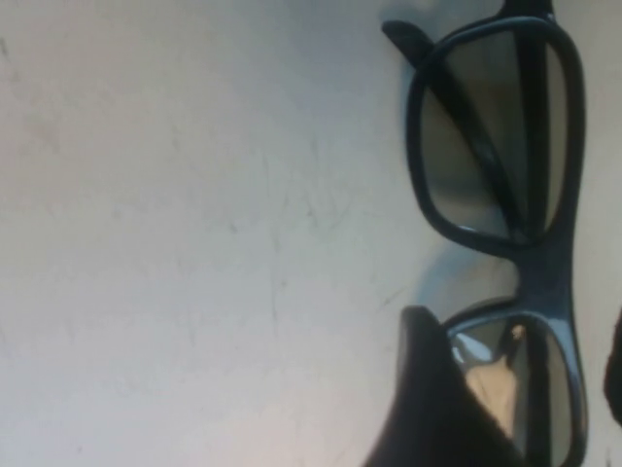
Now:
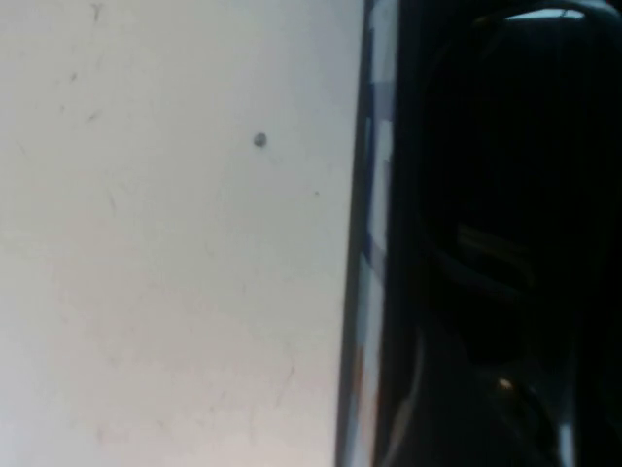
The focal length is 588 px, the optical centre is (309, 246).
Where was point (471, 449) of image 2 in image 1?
on the gripper
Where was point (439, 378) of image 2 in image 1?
on the gripper
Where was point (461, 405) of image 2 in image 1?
on the gripper
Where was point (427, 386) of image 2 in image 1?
on the gripper
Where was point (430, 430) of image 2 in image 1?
on the gripper
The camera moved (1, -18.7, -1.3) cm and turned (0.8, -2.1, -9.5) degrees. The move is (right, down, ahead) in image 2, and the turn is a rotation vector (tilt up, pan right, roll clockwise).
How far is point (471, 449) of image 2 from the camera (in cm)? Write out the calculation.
In image 1: it moves with the camera, so can't triangulate
Estimated depth ≈ 6.9 cm
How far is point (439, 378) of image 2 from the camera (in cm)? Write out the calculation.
In image 1: it moves with the camera, so can't triangulate
Estimated depth ≈ 8.8 cm
